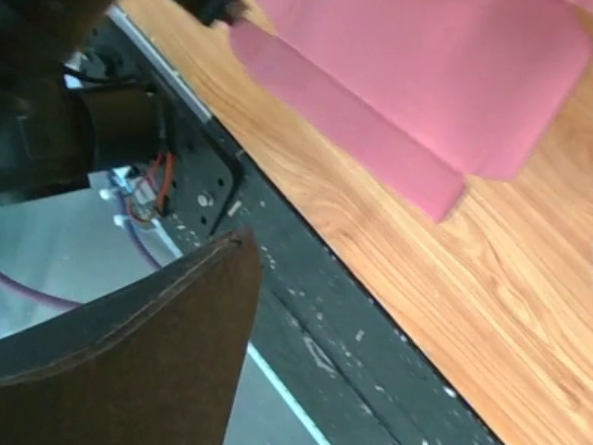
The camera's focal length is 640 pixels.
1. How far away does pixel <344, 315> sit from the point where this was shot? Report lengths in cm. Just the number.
43.3
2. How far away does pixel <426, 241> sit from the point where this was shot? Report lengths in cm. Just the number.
37.1
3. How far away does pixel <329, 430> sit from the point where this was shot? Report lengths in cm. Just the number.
46.6
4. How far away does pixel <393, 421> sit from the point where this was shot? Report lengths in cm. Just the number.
42.2
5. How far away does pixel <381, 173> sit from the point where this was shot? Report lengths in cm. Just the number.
27.5
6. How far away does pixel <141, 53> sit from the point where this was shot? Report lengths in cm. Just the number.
52.2
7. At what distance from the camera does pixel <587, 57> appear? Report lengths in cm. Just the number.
21.9
